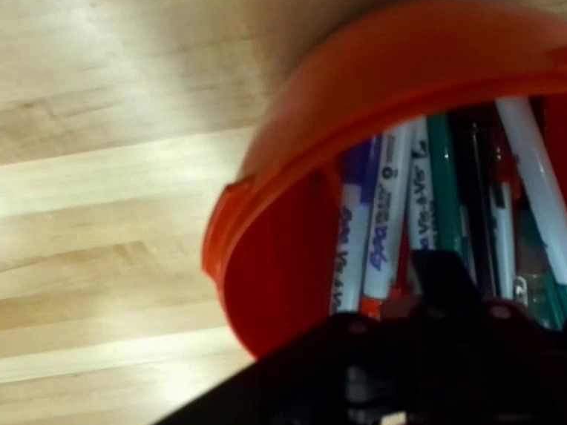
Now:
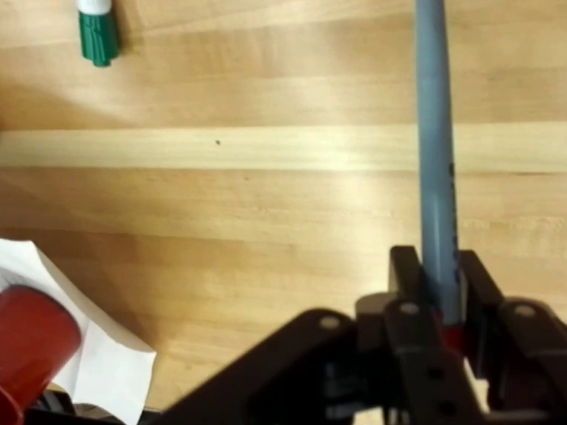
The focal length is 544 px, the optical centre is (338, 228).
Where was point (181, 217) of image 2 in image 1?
out of view
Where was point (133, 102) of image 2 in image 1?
out of view
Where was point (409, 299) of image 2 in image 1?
on the gripper
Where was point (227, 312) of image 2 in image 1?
out of view
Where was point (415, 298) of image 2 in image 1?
on the gripper
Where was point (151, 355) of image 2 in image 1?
out of view
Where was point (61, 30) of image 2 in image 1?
out of view
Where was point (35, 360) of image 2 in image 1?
out of view
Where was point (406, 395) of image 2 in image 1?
on the gripper
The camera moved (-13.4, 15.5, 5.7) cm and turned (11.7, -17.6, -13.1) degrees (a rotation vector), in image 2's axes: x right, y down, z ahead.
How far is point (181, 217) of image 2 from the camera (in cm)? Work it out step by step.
In image 1: out of view, so can't triangulate
Depth ≈ 35.4 cm
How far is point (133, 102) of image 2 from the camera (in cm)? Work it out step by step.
In image 1: out of view, so can't triangulate
Depth ≈ 31.2 cm
